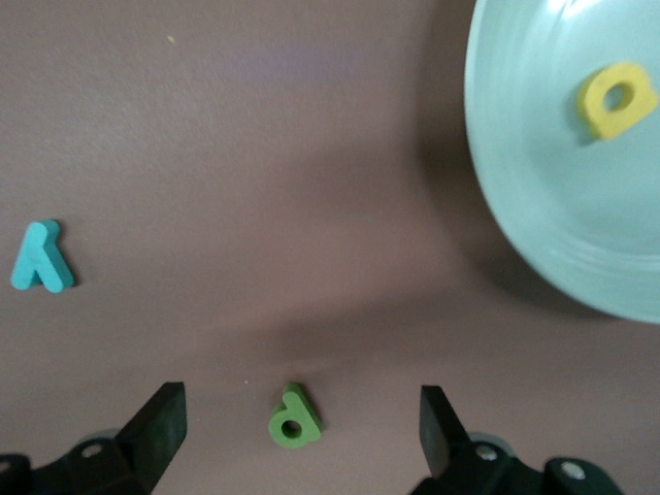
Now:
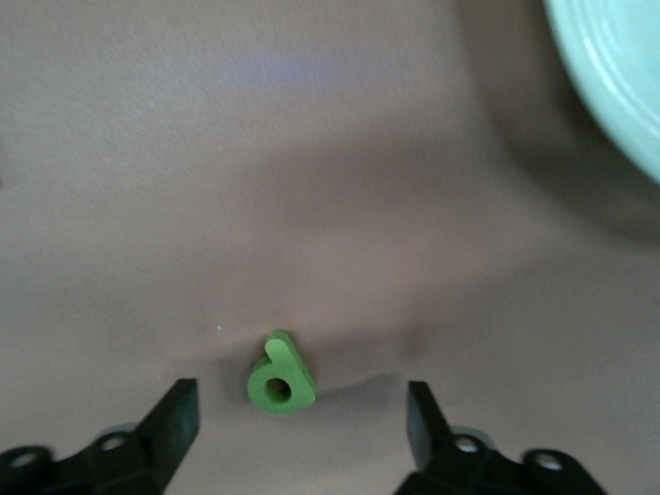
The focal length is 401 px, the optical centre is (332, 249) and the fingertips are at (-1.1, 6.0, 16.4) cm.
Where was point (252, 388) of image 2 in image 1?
[272, 428]
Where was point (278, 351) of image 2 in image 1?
[292, 399]
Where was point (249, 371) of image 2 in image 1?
[269, 415]
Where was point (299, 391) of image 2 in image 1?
[308, 429]
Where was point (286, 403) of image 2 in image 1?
[298, 438]
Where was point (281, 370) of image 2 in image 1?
[294, 414]
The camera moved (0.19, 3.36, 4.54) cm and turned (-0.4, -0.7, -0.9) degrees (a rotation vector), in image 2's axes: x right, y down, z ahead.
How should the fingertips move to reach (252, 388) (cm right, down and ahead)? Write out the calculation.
Match in image 1: (272, 428)
Lens distortion: small
With the camera's turn undone = (272, 428) rotated by (0.4, 0.7, 0.9) degrees = (274, 423)
Disparity in y = 423 - 388 = 35 px
Pixels from centre = 423 - 249 = 174 px
Depth = (focal length × move down - pixels from centre × move ahead) / disparity = (401 × 3.36 - 174 × 4.54) / 35 = (1347.36 - 789.96) / 35 = 557.4 / 35 = 15.9 cm
Right of the camera = (x - centre x) × depth / focal length = (252 - 332) × 15.9 / 401 = -3.2 cm
Down from the camera = (y - centre y) × depth / focal length = (388 - 249) × 15.9 / 401 = 5.5 cm
From the fingertips = (right, down, depth) - fingertips = (-3.2, 5.5, 15.9) - (-1.1, 6.0, 16.4) = (-2.1, -0.5, -0.5) cm
Between the fingers? maybe
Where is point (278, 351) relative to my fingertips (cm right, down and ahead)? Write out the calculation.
Match in image 1: (292, 399)
Lens distortion: small
With the camera's turn undone = (292, 399) rotated by (0.4, 0.7, 0.9) degrees = (295, 395)
Disparity in y = 395 - 351 = 44 px
Pixels from centre = 395 - 249 = 146 px
Depth = (focal length × move down - pixels from centre × move ahead) / disparity = (401 × 3.36 - 146 × 4.54) / 44 = (1347.36 - 662.84) / 44 = 684.52 / 44 = 15.6 cm
Right of the camera = (x - centre x) × depth / focal length = (278 - 332) × 15.6 / 401 = -2.1 cm
Down from the camera = (y - centre y) × depth / focal length = (351 - 249) × 15.6 / 401 = 4.0 cm
From the fingertips = (right, down, depth) - fingertips = (-2.1, 4.0, 15.6) - (-1.1, 6.0, 16.4) = (-1.0, -2.0, -0.8) cm
Between the fingers? no
